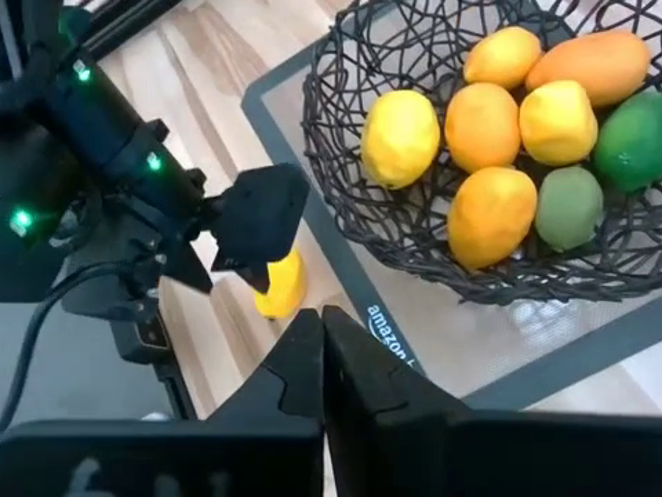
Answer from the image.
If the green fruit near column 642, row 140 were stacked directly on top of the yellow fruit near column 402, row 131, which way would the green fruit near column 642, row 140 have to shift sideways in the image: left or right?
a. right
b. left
b
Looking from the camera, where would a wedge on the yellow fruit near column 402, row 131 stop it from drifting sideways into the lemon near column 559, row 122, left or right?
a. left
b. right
b
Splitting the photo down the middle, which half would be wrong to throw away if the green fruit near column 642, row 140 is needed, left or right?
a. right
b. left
a
